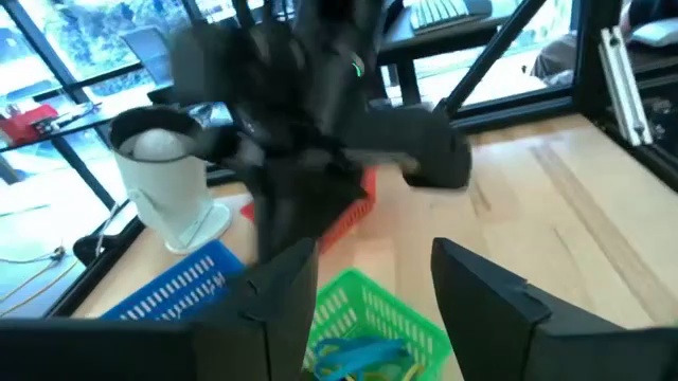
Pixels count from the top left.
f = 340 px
State how much farther from the camera the green basket seen at (350, 355) is than the point at (402, 110). Report lengths in cm. Leave out the unit.
Answer:
12
Which of the point at (512, 245) and the point at (405, 153) is at the greater distance from the camera?
Answer:
point at (512, 245)
Distance of the point at (315, 72) from the lens? Report lengths in cm. Leave out the unit.
Answer:
17
Which is nearer in depth, the point at (31, 32) or the point at (287, 291)?
Answer:
point at (287, 291)
How far back from the lens is the point at (191, 205)? Report lengths in cm. Leave out the unit.
Answer:
48
Checking: how far is the green basket seen at (350, 355) from the point at (31, 32)? Report lengths in cm. Leave out the unit.
Answer:
415
